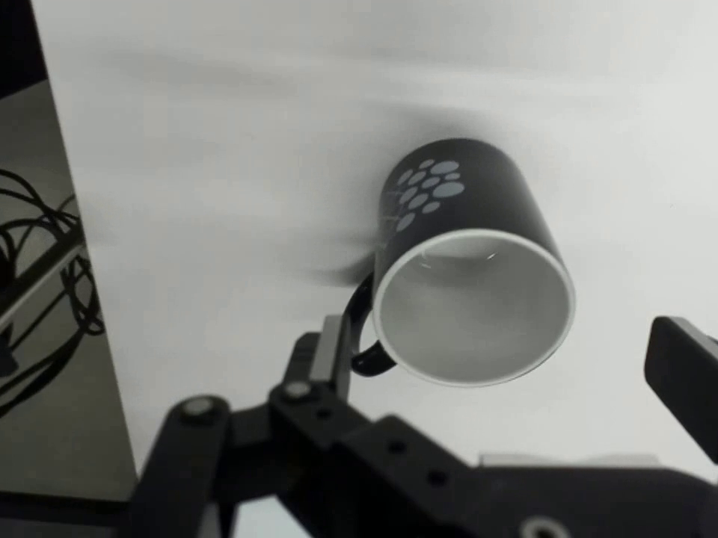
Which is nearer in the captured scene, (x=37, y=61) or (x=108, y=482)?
(x=37, y=61)

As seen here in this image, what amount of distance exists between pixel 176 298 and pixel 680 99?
1.018ft

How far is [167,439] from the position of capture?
9.9cm

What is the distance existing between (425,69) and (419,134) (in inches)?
1.33

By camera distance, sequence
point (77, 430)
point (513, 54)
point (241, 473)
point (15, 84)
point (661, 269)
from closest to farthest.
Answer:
point (241, 473) < point (513, 54) < point (661, 269) < point (15, 84) < point (77, 430)

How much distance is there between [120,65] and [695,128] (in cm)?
29.5

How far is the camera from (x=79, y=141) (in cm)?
29.9

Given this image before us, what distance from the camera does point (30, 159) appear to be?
1219mm

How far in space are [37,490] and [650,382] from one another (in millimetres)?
2177

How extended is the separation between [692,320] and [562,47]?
0.667 feet

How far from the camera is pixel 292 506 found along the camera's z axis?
11.5 cm

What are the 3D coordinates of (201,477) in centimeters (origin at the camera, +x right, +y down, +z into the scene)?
(-2.5, 3.3, 8.9)

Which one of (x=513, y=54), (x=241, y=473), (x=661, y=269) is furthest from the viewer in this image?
(x=661, y=269)

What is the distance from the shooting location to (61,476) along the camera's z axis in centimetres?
183.0

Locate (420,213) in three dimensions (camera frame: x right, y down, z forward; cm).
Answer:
(2.6, -2.4, 23.1)

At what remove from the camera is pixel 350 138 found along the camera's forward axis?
29.3cm

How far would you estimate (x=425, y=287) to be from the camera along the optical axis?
0.309 m

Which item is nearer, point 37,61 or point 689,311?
point 689,311

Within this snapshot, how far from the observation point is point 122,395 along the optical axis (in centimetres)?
40.6

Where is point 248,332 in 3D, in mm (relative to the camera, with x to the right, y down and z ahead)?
(-73, 42, 370)

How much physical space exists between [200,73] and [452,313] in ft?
0.578

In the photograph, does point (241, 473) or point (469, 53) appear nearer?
point (241, 473)

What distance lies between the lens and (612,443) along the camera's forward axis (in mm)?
411
